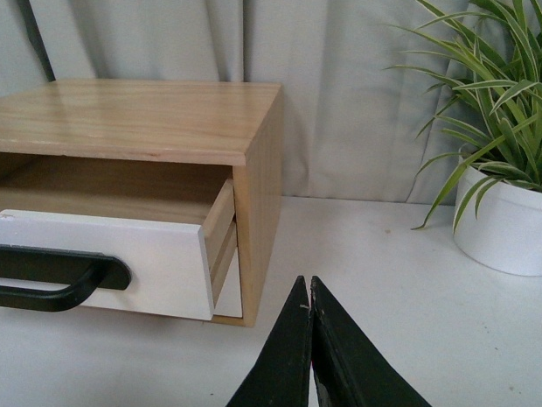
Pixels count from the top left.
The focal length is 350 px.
The surface at <450, 47> lies at a distance from the surface at <311, 207> of about 31 centimetres.
The camera is separated from the drawer at <149, 263> by 23 centimetres.
The segment joining the surface at <302, 174> and the drawer at <149, 263> has a length of 41 centimetres.
